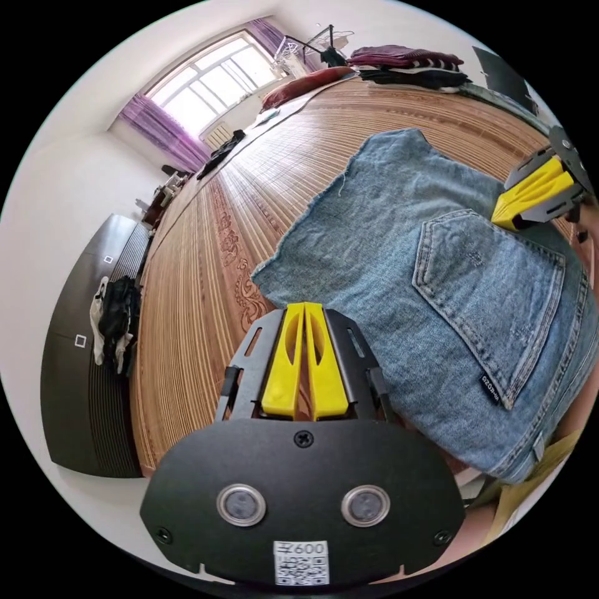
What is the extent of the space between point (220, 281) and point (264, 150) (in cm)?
78.4

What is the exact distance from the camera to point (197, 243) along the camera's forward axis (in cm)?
65.3

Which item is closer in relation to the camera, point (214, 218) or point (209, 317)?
point (209, 317)

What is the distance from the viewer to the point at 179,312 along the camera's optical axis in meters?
0.55

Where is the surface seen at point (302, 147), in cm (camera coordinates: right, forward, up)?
(-0.1, 52.5, 61.1)

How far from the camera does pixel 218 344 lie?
15.23 inches

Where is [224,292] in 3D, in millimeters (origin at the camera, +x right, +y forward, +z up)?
(-205, 433, 32)

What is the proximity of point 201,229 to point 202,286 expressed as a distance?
0.36 m

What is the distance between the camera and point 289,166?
19.90 inches

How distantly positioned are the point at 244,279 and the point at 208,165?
1572 millimetres

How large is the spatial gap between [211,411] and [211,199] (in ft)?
3.16

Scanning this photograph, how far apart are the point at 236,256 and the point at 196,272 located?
8.99 inches

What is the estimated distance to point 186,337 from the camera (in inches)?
18.77

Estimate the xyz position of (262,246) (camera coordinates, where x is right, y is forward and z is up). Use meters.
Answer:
(-0.101, 0.414, 0.142)

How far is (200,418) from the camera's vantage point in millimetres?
345

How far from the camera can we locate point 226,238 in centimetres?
52.2

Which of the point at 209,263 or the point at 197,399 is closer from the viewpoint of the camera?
the point at 197,399

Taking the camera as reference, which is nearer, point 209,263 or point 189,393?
point 189,393

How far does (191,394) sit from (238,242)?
17.83 inches

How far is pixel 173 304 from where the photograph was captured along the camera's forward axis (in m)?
0.60

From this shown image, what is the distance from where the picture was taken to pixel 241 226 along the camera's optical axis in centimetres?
50.0
